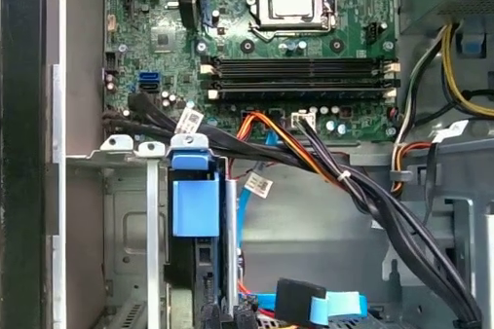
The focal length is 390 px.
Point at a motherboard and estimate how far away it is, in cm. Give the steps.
Location: (230, 24)
Opposite edges: (105, 37), (395, 37)
Apparent size = 395 - 105 = 290 px
Physical size ≈ 24.4 cm
Distance = focal length * physical size / apparent size = 390 * 24.4 / 290 = 32.8 cm
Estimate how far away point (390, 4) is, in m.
0.32
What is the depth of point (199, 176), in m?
0.18
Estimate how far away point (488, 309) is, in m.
0.17
